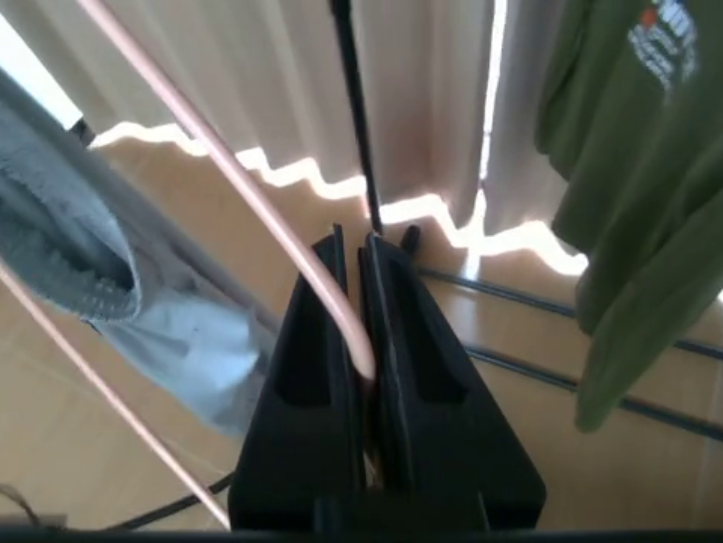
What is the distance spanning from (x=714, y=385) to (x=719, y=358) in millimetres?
56

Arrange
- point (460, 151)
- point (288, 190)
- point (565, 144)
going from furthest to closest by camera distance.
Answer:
1. point (288, 190)
2. point (460, 151)
3. point (565, 144)

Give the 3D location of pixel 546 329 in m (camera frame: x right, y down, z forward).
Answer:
(0.394, 0.125, 1.088)

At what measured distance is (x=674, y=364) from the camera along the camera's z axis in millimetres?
1005

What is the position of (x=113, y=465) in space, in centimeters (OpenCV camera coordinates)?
(-57.3, 44.9, 108.4)

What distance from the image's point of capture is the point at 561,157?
76.6cm

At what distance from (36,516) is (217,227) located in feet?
2.833

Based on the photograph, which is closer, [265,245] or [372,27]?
[372,27]

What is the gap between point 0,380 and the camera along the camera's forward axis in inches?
48.78

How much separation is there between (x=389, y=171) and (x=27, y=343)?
3.561 feet

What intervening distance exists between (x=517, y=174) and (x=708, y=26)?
69.2cm

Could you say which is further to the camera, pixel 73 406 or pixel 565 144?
pixel 73 406

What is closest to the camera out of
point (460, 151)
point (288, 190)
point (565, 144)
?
point (565, 144)

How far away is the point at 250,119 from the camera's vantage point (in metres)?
1.215

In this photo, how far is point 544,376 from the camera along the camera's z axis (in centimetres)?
103.7

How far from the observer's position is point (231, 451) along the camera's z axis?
3.529 feet

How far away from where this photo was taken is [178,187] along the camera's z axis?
1.551 metres

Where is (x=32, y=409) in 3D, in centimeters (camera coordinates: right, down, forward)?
(-84.6, 35.6, 118.5)

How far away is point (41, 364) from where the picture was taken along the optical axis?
4.066ft

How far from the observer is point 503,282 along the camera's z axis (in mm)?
1158

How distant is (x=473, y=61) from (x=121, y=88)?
37.36 inches

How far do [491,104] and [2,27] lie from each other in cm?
123.5

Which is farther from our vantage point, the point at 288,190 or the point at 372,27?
the point at 288,190
